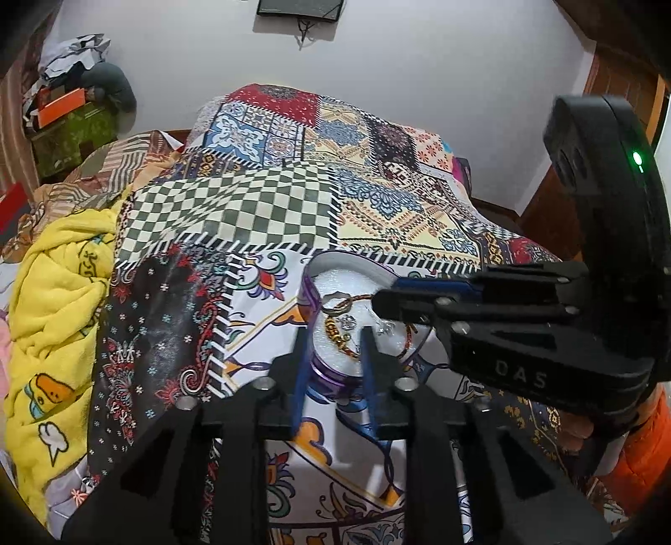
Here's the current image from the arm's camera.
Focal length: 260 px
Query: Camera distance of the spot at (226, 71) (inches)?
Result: 37.0 in.
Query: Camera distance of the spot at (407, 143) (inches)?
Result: 25.4 in.
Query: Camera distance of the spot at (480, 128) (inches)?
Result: 51.5 in.
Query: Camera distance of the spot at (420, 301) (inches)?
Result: 4.9 in.
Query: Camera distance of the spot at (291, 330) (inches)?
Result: 6.8 in.
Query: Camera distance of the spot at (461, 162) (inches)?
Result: 54.8 in.
